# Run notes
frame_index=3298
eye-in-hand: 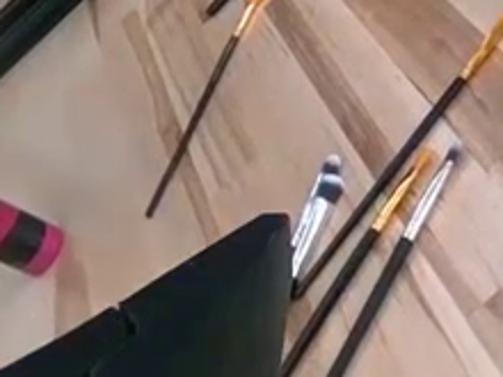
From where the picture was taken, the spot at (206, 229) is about 42.4cm away.
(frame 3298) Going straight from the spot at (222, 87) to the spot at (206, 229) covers 10.2cm.
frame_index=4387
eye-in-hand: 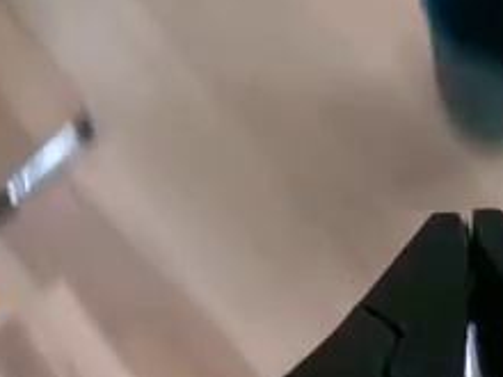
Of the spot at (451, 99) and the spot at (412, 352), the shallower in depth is the spot at (412, 352).
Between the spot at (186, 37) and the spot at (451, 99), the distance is 14.9cm.
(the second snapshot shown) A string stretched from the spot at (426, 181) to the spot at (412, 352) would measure 29.7cm.
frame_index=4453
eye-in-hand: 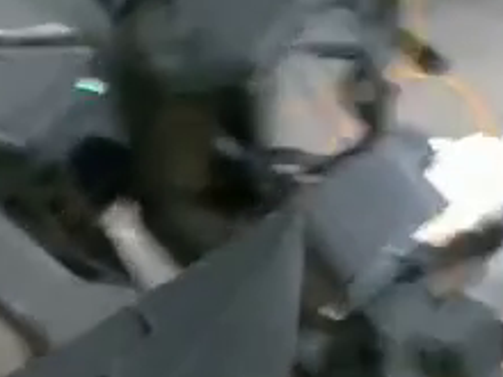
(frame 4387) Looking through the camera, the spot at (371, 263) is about 34.6cm away.
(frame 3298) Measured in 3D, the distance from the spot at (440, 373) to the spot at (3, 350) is 30.8cm.
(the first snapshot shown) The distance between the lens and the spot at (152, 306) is 7.8cm.
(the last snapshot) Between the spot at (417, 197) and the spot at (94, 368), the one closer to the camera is the spot at (94, 368).
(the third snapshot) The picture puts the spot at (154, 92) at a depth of 23.7cm.
